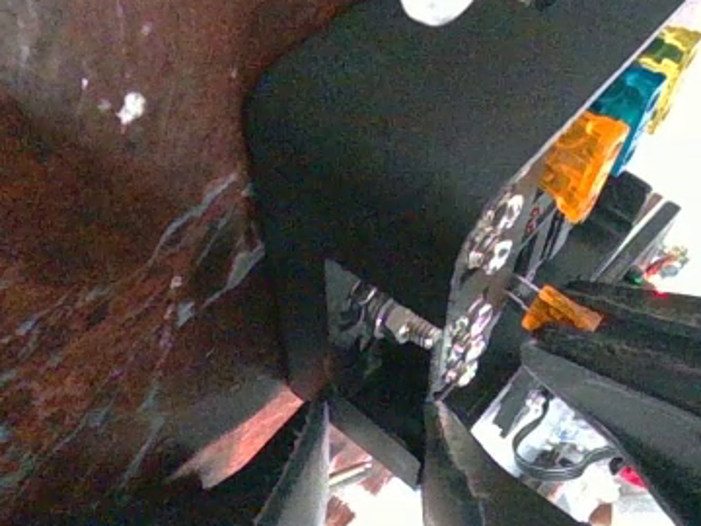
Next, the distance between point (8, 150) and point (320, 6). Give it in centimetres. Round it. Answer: 4cm
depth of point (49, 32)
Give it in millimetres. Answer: 67mm
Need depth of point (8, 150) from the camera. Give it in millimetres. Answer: 70mm
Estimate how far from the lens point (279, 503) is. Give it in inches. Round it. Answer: 4in
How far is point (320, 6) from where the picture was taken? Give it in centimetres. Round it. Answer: 9cm
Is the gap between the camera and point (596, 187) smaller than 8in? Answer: yes
